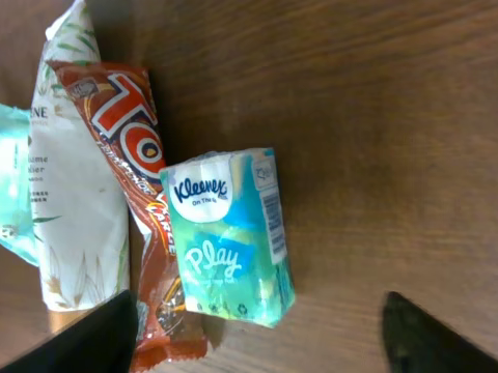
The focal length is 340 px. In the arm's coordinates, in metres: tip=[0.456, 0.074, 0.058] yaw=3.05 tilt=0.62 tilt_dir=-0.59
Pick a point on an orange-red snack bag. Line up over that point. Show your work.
Orange-red snack bag: pixel (108, 89)
Where the gripper would land: (338, 244)
Error right in the image ≈ -0.111 m
Error up in the image ≈ 0.071 m
Image right, in the arm's axes = (cos(yaw), sin(yaw)) = (cos(3.05), sin(3.05)) = (-0.996, 0.091)
Image up, in the arm's axes = (-sin(yaw), cos(yaw)) = (-0.091, -0.996)
Move = error right · image right + error up · image up = -0.111 · (-0.996, 0.091) + 0.071 · (-0.091, -0.996) = (0.104, -0.081) m
New position = tip + move = (0.456, 0.074) + (0.104, -0.081) = (0.560, -0.007) m
Length of the move = √(0.104² + (-0.081)²) = 0.132 m
Already lined up (within 0.02 m)? 0.132 ≥ 0.02, so no
